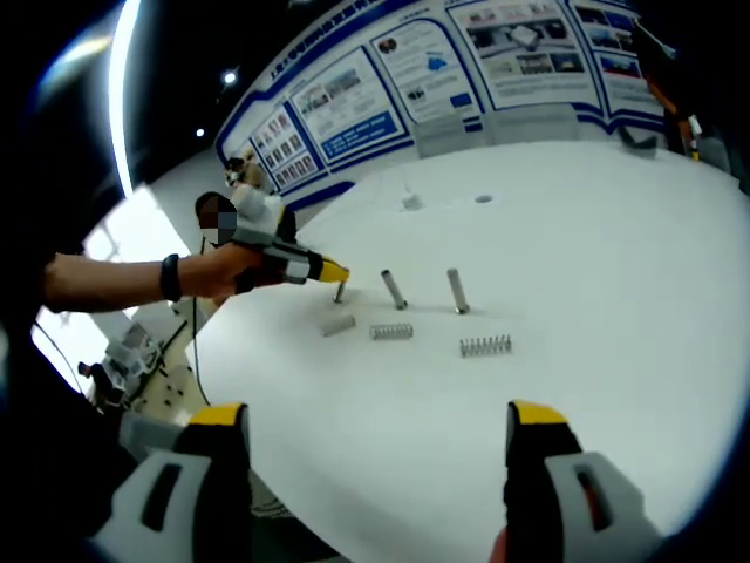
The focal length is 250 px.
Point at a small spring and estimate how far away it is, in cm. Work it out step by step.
Location: (402, 331)
Endpoints: (370, 331), (413, 331)
Size in pixels = 413 - 370 = 43 px
Physical size: about 5.2 cm
Depth = focal length * physical size / size in pixels = 250 * 5.2 / 43 = 30.2 cm
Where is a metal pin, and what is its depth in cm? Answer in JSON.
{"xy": [387, 275], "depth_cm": 29.0}
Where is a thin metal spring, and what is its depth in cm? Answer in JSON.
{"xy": [496, 345], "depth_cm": 21.0}
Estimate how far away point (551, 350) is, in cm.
18.4
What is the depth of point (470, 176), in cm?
60.1
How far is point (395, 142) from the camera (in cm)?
208.8
